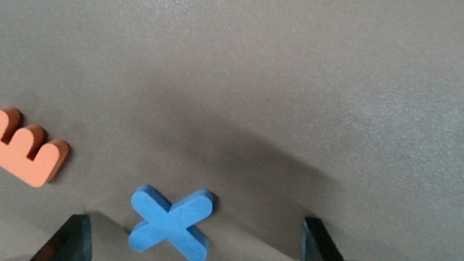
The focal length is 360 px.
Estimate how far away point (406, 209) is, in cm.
14.1
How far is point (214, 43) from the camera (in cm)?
13.5
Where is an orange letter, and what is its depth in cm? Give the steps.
Position in the image: (10, 150)
Endpoints: (6, 169), (34, 125)
Size in pixels = √((34 − 6)² + (169 − 125)²) = 52 px
Physical size ≈ 2.1 cm
Distance from the camera = focal length × physical size ÷ size in pixels = 360 × 2.1 ÷ 52 = 14.5 cm
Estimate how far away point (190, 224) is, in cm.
14.1
